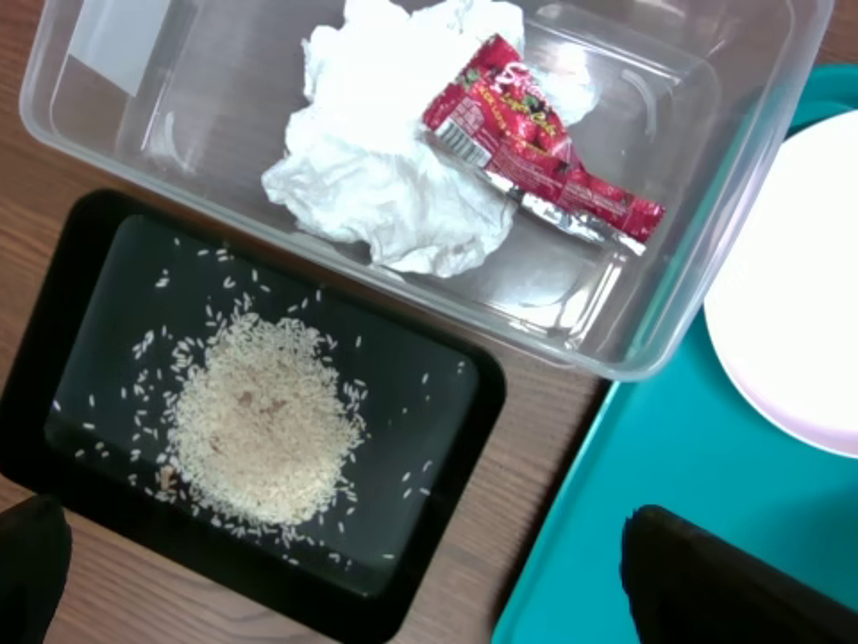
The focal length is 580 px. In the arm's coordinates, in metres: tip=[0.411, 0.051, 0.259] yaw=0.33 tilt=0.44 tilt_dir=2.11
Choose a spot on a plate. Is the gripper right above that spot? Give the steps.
Plate: pixel (814, 296)
Where the gripper would land: (389, 369)
Gap right in the image ~ 0.240 m
Gap up in the image ~ 0.049 m
Image right, in the arm's axes = (cos(yaw), sin(yaw)) = (cos(0.33), sin(0.33)) = (0.946, 0.324)
Image up, in the arm's axes = (-sin(yaw), cos(yaw)) = (-0.324, 0.946)
Move = gap right * image right + gap up * image up = 0.240 * (0.946, 0.324) + 0.049 * (-0.324, 0.946) = (0.211, 0.124) m
Target = tip + move = (0.411, 0.051) + (0.211, 0.124) = (0.622, 0.175) m
Length of the move = sqrt(0.211**2 + 0.124**2) = 0.245 m
Lined up (within 0.02 m)? 0.245 >= 0.02, so no
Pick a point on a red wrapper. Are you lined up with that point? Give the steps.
Red wrapper: pixel (492, 117)
Where the gripper would land: (389, 369)
Gap right in the image ~ 0.055 m
Gap up in the image ~ 0.142 m
Image right, in the arm's axes = (cos(yaw), sin(yaw)) = (cos(0.33), sin(0.33)) = (0.946, 0.324)
Image up, in the arm's axes = (-sin(yaw), cos(yaw)) = (-0.324, 0.946)
Move = gap right * image right + gap up * image up = 0.055 * (0.946, 0.324) + 0.142 * (-0.324, 0.946) = (0.006, 0.152) m
Target = tip + move = (0.411, 0.051) + (0.006, 0.152) = (0.417, 0.203) m
Length of the move = sqrt(0.006**2 + 0.152**2) = 0.152 m
Lined up (within 0.02 m)? 0.152 >= 0.02, so no
